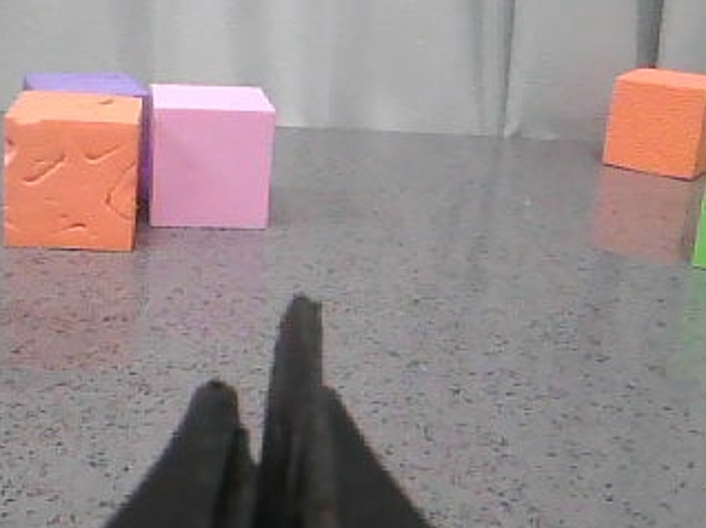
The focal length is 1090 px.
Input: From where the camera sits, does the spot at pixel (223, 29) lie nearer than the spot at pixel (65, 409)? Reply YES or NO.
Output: NO
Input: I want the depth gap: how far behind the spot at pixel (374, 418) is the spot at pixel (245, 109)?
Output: 15.9 centimeters
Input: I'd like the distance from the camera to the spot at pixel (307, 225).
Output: 56.7 centimeters
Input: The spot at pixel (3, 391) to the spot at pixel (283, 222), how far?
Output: 22.8 centimeters
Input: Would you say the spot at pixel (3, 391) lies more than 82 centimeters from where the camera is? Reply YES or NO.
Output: NO
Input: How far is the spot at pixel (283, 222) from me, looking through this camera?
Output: 56.7 centimeters
